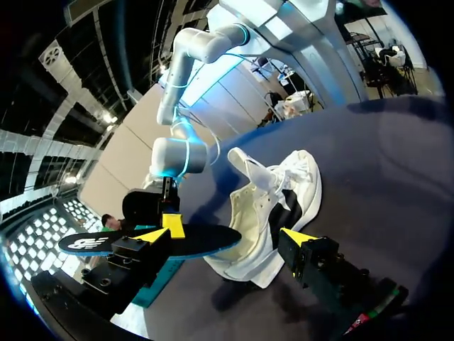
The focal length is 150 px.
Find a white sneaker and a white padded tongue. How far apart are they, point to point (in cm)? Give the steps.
White sneaker: pixel (281, 197), depth ≈ 21.9 cm
White padded tongue: pixel (260, 177), depth ≈ 19.6 cm
Gap in the image plane ≈ 5.0 cm
Depth gap = 21.9 - 19.6 = 2.3 cm
Total distance = sqrt(gap in the image plane^2 + depth gap^2) = sqrt(5.0^2 + 2.3^2) = 5.5 cm
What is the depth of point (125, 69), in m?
3.309
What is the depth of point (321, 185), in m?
0.255
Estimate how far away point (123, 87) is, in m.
3.889
